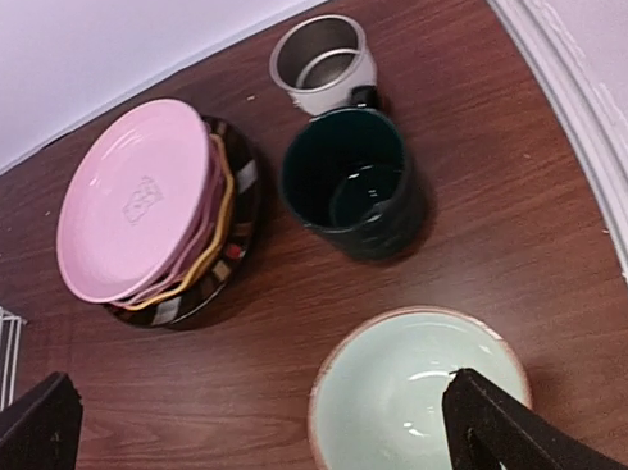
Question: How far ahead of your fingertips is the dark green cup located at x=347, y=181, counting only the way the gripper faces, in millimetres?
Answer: 251 mm

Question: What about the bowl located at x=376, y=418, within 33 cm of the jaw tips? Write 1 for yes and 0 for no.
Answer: 1

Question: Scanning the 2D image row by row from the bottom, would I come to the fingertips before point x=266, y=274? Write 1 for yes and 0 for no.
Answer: 1

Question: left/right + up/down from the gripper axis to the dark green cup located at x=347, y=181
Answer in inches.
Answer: right 2.8 in, down 2.3 in

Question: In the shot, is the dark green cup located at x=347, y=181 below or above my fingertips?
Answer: above

